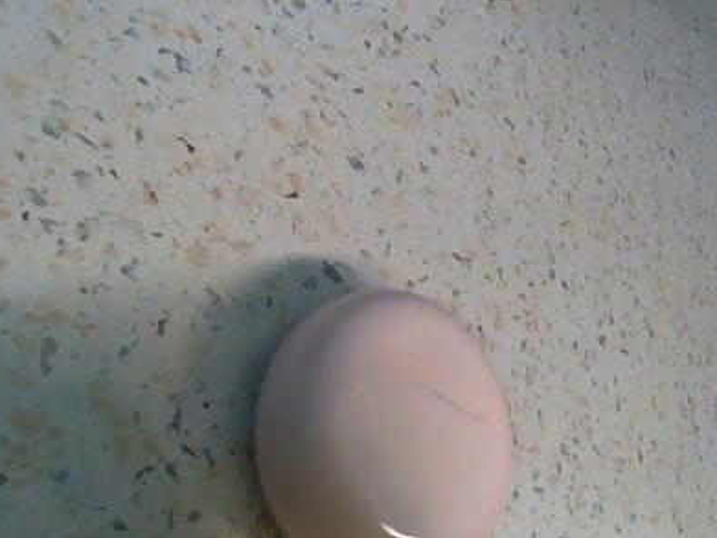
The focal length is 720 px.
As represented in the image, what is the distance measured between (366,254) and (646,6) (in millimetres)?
219

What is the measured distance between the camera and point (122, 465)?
0.099m

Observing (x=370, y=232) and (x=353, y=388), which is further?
(x=370, y=232)

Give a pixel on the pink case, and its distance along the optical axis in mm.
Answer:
(385,461), 107 mm

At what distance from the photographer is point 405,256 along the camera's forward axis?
152 millimetres

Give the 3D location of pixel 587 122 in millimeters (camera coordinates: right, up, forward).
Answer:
(73, 47, 228)

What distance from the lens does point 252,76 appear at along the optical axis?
137 millimetres

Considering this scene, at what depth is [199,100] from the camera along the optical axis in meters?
0.127

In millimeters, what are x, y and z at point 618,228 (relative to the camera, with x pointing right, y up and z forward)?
(82, 13, 224)

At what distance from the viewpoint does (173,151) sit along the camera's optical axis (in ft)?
0.396

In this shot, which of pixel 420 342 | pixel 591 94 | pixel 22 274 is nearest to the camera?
pixel 22 274

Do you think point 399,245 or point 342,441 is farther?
point 399,245

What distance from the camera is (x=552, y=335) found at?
0.181m

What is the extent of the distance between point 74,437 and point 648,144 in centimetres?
22.7

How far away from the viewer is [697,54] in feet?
1.073

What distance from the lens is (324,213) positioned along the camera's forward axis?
0.139 metres

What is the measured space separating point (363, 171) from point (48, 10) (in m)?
0.063

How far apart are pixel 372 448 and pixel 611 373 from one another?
11.3 centimetres
